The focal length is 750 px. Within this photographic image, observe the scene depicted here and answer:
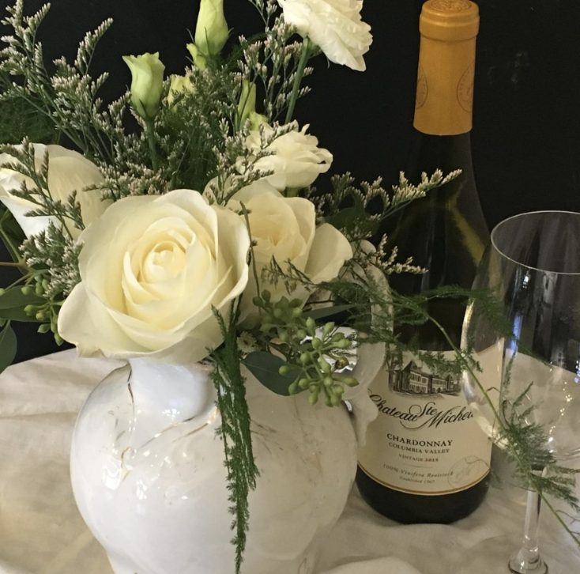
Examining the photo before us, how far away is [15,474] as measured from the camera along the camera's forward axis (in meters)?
0.64

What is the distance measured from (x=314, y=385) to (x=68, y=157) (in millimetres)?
171

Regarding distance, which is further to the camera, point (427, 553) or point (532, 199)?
point (532, 199)

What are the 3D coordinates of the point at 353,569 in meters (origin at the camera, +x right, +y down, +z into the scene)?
(0.05, 0.21, 0.56)

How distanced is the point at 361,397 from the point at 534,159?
0.44m

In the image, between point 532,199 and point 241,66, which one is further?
point 532,199

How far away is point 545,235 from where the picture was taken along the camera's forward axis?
0.54m

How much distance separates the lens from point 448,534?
0.61 m

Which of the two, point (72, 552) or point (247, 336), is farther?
point (72, 552)

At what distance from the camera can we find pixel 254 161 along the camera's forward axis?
1.20 ft

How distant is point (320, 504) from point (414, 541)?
0.18 m

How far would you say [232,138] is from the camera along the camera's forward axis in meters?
0.37

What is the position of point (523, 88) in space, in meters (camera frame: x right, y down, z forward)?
(0.24, -0.21, 0.77)

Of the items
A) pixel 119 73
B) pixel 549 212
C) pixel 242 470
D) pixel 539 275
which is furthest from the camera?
pixel 119 73

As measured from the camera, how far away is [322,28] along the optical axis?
0.37m

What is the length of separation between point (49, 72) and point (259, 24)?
0.23 metres

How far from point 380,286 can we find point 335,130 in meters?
0.44

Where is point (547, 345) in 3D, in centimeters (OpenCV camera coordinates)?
(16, 4, 46)

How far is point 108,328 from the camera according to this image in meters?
0.35

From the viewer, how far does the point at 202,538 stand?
1.41ft

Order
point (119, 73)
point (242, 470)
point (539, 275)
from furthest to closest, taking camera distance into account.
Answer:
point (119, 73), point (539, 275), point (242, 470)

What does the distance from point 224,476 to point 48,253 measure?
157mm

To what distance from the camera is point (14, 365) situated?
0.78 metres
